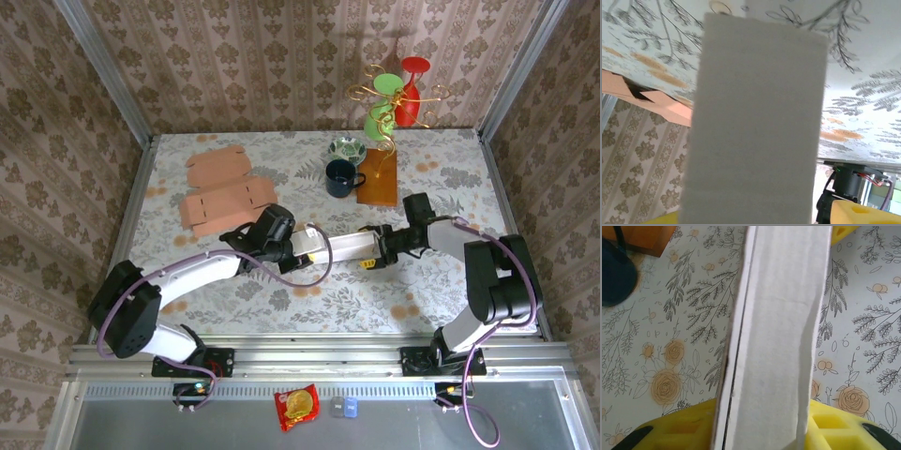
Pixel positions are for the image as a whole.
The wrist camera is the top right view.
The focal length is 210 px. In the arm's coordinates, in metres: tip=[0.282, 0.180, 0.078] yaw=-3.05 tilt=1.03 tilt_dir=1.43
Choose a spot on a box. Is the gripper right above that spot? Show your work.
Box: pixel (758, 141)
Where the gripper would land: (821, 67)
Error right in the picture: about -0.013 m
Error up in the picture: about 0.045 m (as if seen from straight overhead; perspective puts the point's pixel below the landing spot)
Picture right, in the arm's axes = (cos(yaw), sin(yaw)) = (cos(-3.05), sin(-3.05)) = (-0.996, -0.091)
Picture up, in the arm's axes = (-sin(yaw), cos(yaw)) = (0.091, -0.996)
Move = error right * picture right + error up * picture up = -0.013 * (-0.996, -0.091) + 0.045 * (0.091, -0.996) = (0.017, -0.044) m
New position = tip + move = (0.282, 0.180) + (0.017, -0.044) = (0.299, 0.136) m
Distance to move = sqrt(0.017^2 + (-0.044)^2) = 0.047 m
Lined up (within 0.02 m)? 0.047 >= 0.02, so no
